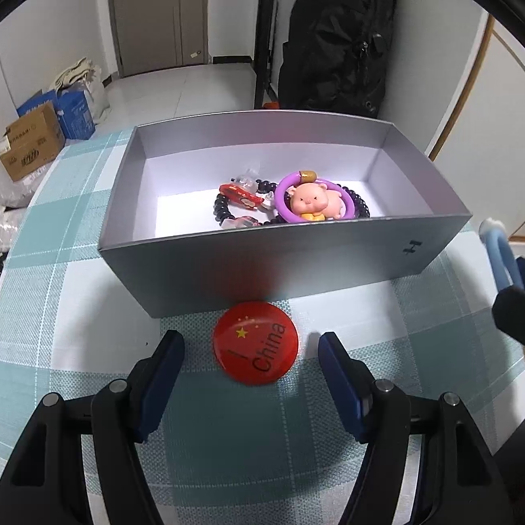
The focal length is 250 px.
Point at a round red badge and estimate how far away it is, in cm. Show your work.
Position in the image: (255, 338)
Opposite edges: (225, 312), (285, 373)
Span in pixels = sqrt((285 - 225)^2 + (373 - 312)^2) = 86 px
Physical span ≈ 4.2 cm
Distance = focal length * physical span / span in pixels = 250 * 4.2 / 86 = 12.2 cm
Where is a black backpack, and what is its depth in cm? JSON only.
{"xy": [323, 72], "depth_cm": 31.1}
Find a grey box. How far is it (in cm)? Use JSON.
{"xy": [164, 243], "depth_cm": 7.7}
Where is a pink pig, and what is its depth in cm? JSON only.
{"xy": [309, 199], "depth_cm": 13.9}
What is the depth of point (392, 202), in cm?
16.3
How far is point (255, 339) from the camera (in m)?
0.117
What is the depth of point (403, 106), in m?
0.306
